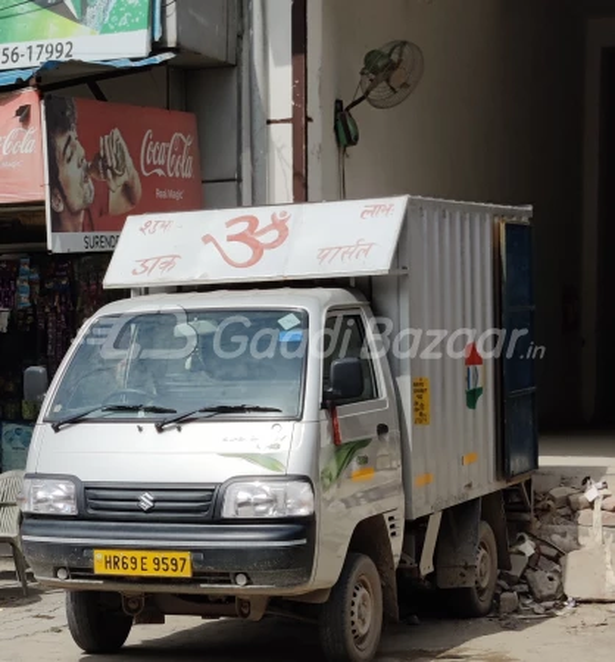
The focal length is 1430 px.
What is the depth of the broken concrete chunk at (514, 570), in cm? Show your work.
Edge pixels: (523, 554), (507, 583)
Real span ≈ 22.7 cm
Apparent span = √((523 - 507)² + (583 - 554)²) = 33 px
Distance from the camera = focal length · real span / apparent span = 1430 · 22.7 / 33 = 983.7 cm
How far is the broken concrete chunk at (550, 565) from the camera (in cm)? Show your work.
Edge pixels: (538, 561), (561, 571)
Real span ≈ 17.9 cm
Apparent span = √((561 - 538)² + (571 - 561)²) = 25 px
Distance from the camera = focal length · real span / apparent span = 1430 · 17.9 / 25 = 1023.9 cm
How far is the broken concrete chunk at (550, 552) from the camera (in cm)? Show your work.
Edge pixels: (538, 546), (559, 557)
Real span ≈ 16.9 cm
Apparent span = √((559 - 538)² + (557 - 546)²) = 24 px
Distance from the camera = focal length · real span / apparent span = 1430 · 16.9 / 24 = 1007.0 cm
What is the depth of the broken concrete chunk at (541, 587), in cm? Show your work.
Edge pixels: (526, 580), (561, 580)
Real span ≈ 23.9 cm
Apparent span = 561 - 526 = 35 px
Distance from the camera = focal length · real span / apparent span = 1430 · 23.9 / 35 = 976.5 cm
